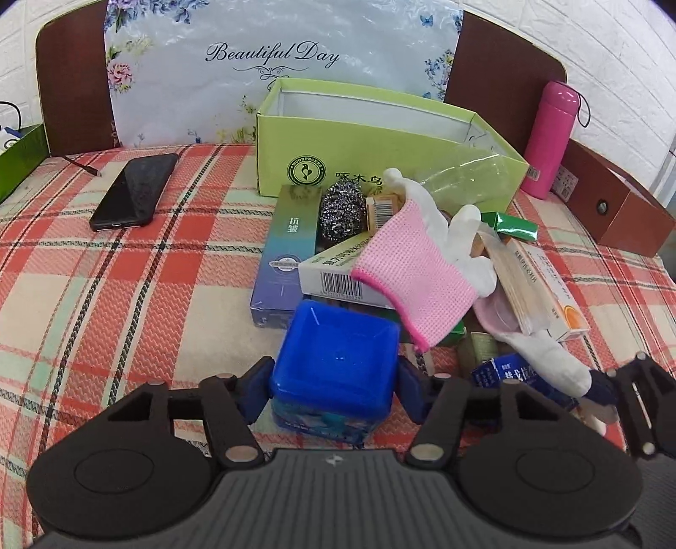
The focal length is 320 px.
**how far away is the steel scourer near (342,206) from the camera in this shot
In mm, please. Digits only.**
250

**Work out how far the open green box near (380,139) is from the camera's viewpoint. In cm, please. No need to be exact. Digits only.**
25

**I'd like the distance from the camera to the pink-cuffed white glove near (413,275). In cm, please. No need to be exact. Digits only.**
16

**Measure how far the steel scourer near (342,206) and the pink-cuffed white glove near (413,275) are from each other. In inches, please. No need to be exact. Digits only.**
5

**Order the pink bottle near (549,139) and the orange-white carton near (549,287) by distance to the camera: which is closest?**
orange-white carton

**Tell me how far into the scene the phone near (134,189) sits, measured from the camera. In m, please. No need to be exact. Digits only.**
0.28

